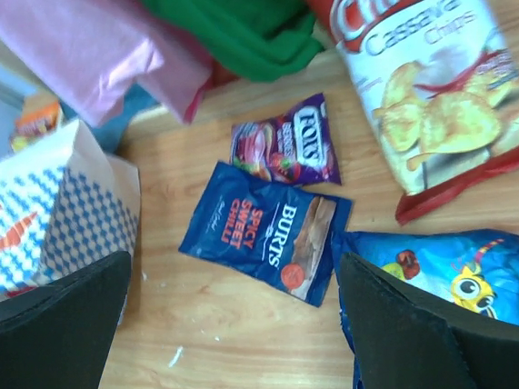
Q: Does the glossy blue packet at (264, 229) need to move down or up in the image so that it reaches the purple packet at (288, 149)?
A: Up.
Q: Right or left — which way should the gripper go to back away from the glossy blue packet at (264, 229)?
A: Left.
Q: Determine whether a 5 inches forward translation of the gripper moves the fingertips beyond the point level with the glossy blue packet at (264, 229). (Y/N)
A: N.
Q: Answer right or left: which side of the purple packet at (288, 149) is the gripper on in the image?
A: Left.
